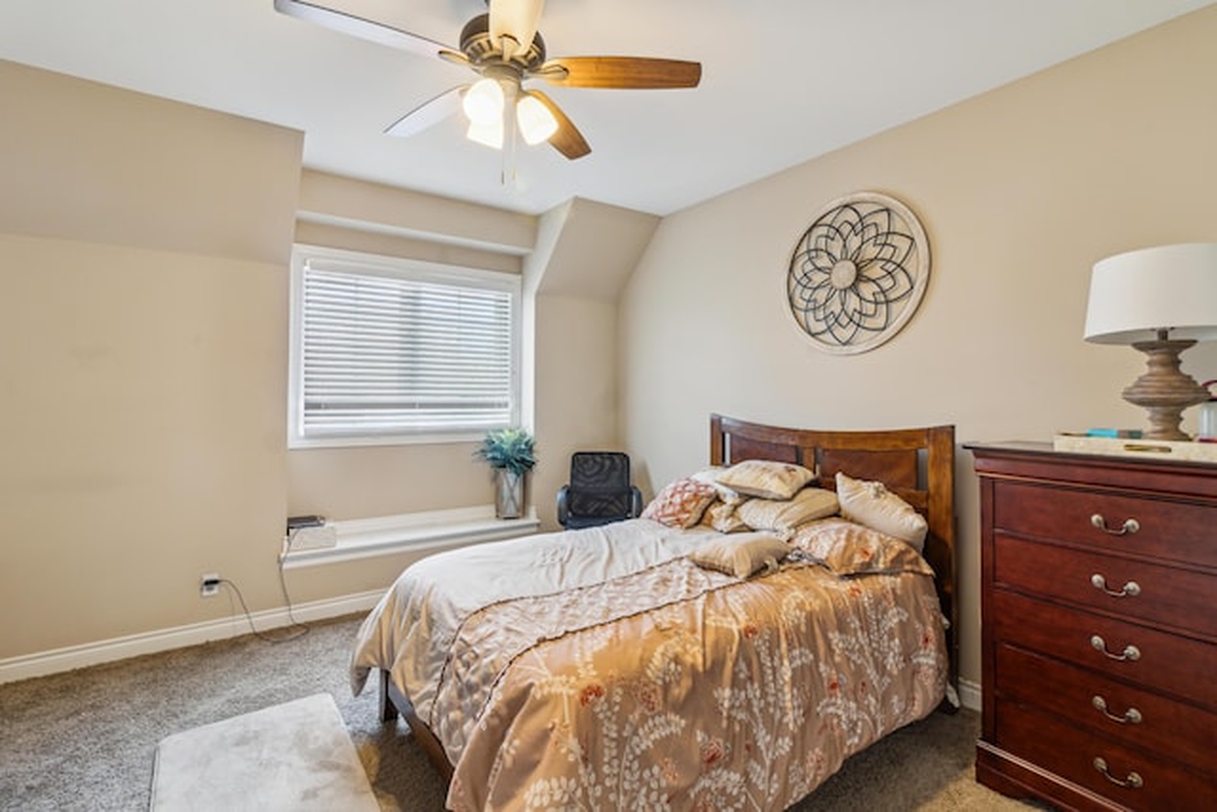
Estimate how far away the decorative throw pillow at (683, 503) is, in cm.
301.8
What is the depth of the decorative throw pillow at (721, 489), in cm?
306.8
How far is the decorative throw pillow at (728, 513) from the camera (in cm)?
287.1
